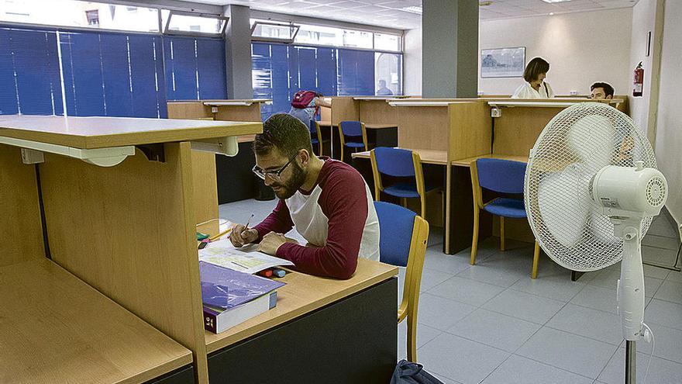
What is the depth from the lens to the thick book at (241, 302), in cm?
113.0
